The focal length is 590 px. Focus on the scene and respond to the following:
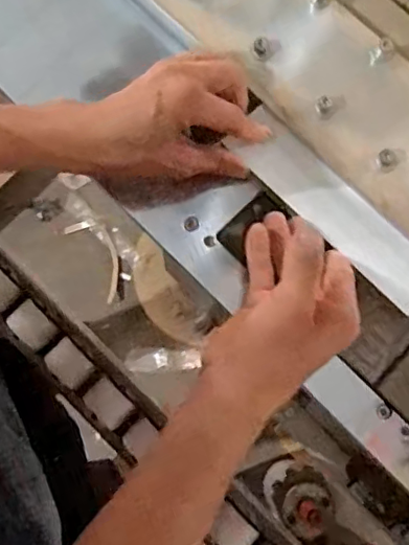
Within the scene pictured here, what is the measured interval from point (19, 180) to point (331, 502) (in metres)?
1.056

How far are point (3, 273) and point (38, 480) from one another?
15.4 centimetres

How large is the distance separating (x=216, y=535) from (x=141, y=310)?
927mm

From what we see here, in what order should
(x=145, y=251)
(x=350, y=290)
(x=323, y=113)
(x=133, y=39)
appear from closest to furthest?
1. (x=350, y=290)
2. (x=323, y=113)
3. (x=133, y=39)
4. (x=145, y=251)

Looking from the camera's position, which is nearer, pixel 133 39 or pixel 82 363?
pixel 82 363

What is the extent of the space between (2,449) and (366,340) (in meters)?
0.274

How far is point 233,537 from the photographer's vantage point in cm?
43.0

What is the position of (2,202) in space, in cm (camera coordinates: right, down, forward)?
(-47.5, -16.6, 138.2)

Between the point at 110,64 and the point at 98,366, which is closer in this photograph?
the point at 98,366

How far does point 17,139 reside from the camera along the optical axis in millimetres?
390

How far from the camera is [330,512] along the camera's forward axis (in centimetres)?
58.0

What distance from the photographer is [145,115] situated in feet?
1.296

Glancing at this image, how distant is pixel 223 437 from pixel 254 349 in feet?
0.169

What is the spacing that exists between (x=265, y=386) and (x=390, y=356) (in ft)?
0.525

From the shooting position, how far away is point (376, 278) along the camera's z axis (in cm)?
44.0

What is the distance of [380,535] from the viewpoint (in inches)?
23.63

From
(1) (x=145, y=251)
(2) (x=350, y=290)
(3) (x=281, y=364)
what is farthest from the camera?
(1) (x=145, y=251)

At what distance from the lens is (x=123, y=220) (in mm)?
1353

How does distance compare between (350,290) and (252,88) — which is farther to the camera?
(252,88)

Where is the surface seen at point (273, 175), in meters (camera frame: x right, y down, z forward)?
(0.054, -0.076, 0.457)

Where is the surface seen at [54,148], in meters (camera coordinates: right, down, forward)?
(-0.102, -0.085, 0.399)

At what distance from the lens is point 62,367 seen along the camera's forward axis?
446mm

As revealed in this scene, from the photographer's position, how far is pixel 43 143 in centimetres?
39.7
